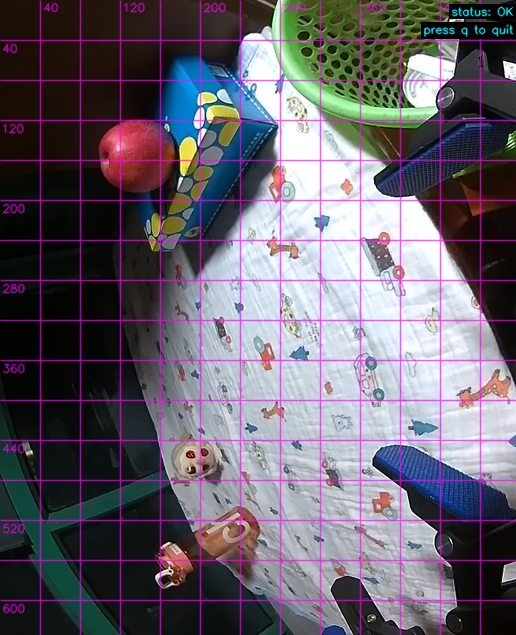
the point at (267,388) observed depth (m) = 0.426
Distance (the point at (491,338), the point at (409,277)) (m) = 0.084
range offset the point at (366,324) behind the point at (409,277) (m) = 0.044
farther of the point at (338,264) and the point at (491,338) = point at (338,264)
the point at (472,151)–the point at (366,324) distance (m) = 0.226
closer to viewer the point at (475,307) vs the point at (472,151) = point at (472,151)
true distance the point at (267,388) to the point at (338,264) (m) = 0.208
